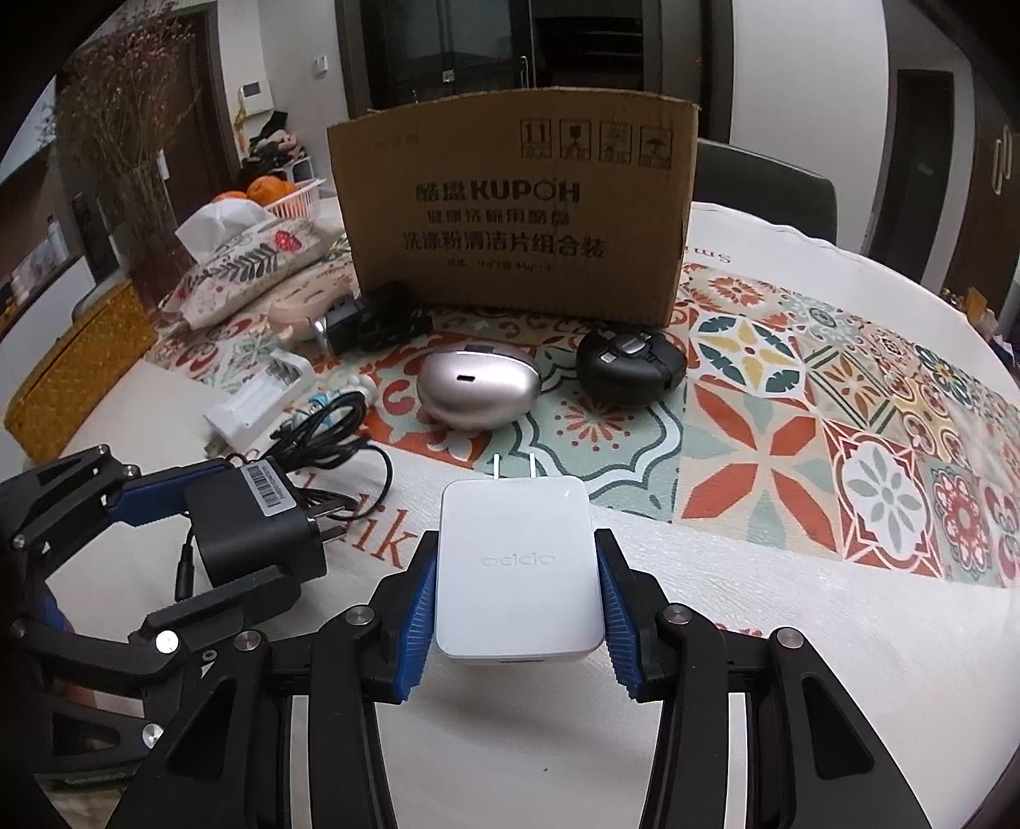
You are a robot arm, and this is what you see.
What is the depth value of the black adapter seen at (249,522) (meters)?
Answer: Roughly 0.098 meters.
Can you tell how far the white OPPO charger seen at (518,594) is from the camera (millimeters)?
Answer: The white OPPO charger seen at (518,594) sits about 95 millimeters away.
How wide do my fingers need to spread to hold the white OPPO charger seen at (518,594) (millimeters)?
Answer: About 42 millimeters across.
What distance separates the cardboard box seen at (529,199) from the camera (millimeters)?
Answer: Roughly 191 millimeters from the viewpoint.
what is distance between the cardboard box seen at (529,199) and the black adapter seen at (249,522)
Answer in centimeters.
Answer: Straight line: 20.4 centimeters.
